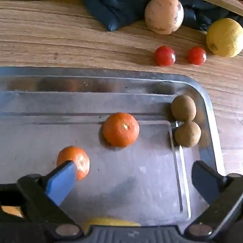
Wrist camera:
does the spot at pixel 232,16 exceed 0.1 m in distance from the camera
Yes
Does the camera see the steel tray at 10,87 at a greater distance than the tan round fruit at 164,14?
No
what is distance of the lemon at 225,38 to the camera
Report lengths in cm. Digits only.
25.9
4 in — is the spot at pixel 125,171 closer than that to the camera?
No
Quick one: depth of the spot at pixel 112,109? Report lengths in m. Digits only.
0.232
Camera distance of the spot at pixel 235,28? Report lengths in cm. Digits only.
25.8
